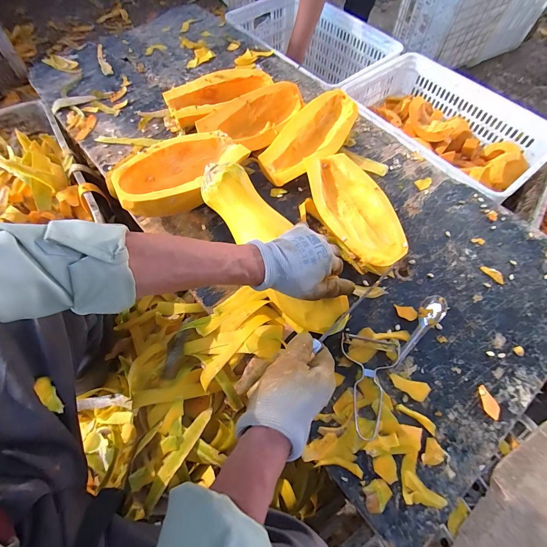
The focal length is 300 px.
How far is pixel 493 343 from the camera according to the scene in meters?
0.493

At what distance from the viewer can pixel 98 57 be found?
83.8 cm

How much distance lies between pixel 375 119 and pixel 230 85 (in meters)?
0.377

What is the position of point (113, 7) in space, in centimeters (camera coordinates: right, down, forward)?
(-72.9, -120.8, 135.6)

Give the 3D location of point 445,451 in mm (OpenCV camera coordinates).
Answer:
(242, 251, 420)

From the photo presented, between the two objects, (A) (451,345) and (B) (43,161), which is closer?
(A) (451,345)

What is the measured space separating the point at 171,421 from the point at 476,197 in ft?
2.388

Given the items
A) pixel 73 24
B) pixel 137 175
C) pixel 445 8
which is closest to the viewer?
pixel 137 175

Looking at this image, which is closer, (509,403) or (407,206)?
(509,403)

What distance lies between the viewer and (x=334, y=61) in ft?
3.717

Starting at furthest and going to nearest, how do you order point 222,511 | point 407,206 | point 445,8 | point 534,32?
1. point 534,32
2. point 445,8
3. point 407,206
4. point 222,511

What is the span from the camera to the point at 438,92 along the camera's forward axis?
94.0cm

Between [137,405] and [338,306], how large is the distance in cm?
34.6

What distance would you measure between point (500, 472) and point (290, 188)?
58.7 cm

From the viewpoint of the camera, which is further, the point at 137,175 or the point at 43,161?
the point at 43,161

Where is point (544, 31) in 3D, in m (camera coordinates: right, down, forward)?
(1.347, -1.203, 1.481)

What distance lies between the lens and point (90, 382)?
1.932 ft

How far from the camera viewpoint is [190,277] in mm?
335

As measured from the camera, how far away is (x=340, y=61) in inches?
44.19

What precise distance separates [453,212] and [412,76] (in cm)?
62.5

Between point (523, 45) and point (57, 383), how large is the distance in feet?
7.228

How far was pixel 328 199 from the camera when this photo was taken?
1.905 feet

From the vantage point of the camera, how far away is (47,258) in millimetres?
253
